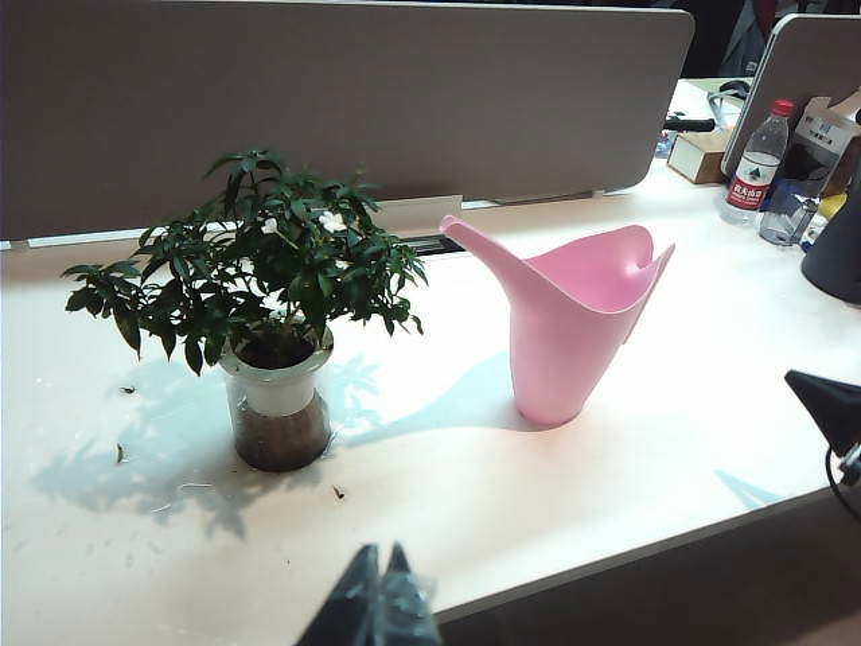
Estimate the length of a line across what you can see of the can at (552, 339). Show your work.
Real size ≈ 21.9 cm
Edge pixels: (549, 429), (557, 248)
Apparent size = √((557 − 549)² + (429 − 248)²) = 181 px
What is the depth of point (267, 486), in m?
0.628
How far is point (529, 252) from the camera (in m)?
1.060
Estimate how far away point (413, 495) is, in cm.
63.4
